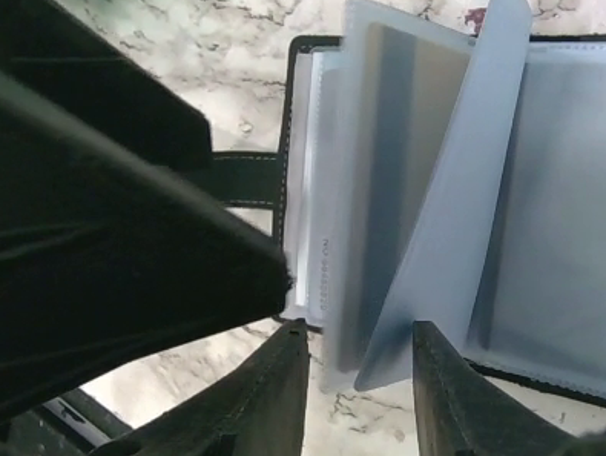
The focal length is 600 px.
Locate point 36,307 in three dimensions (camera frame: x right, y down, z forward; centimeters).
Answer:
(-3.8, 1.1, 9.0)

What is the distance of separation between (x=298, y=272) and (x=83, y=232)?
13.3 cm

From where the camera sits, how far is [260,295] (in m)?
0.106

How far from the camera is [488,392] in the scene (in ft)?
0.305

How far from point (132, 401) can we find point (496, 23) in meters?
0.226

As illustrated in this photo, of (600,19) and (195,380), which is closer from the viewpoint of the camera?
(600,19)

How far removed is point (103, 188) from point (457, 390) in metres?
0.061

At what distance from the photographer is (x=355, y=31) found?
0.462ft

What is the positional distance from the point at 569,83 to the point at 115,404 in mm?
242

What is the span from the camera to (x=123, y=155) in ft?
0.286

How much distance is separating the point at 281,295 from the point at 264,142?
13.3cm

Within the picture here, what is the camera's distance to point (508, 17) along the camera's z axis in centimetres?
16.1

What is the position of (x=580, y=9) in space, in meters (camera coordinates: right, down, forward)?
(0.079, -0.063, 0.166)

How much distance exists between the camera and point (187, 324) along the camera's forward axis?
102 mm

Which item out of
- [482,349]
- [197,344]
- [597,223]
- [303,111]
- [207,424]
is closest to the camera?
[207,424]

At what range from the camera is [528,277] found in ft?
0.546

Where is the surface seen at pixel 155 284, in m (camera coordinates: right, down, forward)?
(-0.023, 0.009, 0.096)

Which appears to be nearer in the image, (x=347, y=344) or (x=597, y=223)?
(x=347, y=344)

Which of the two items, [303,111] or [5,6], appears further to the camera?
[303,111]

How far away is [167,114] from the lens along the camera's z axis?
158mm

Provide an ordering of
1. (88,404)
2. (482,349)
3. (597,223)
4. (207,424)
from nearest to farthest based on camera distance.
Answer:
(207,424) < (597,223) < (482,349) < (88,404)

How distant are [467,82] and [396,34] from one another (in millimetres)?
21

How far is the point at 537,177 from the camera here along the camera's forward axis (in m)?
0.164
